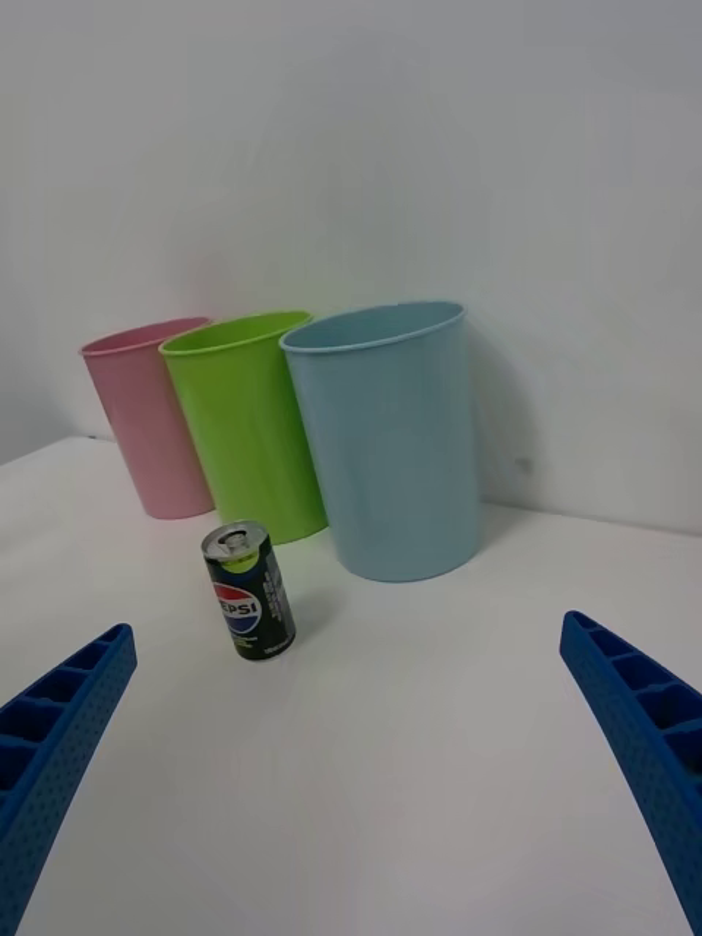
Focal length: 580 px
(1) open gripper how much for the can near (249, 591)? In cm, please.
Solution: Just about 5.0 cm.
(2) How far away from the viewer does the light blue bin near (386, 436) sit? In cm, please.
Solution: That's 47.0 cm.
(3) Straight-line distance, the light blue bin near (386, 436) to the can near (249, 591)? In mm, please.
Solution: Around 163 mm.
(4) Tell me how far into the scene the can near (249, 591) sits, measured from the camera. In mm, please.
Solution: Depth: 434 mm.
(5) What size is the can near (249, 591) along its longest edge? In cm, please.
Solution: About 11.4 cm.
